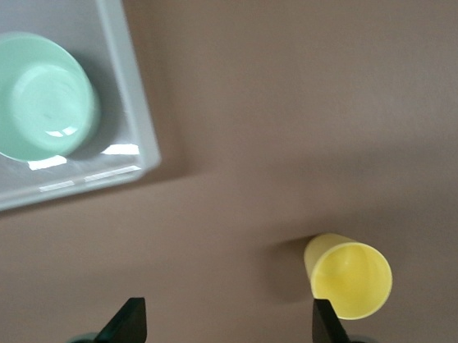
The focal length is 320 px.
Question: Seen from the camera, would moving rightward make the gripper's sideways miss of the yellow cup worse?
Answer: no

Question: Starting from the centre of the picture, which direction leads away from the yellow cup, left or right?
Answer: left

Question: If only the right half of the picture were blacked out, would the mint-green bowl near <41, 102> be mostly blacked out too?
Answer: no

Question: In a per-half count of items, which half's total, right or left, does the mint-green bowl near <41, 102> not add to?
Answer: right

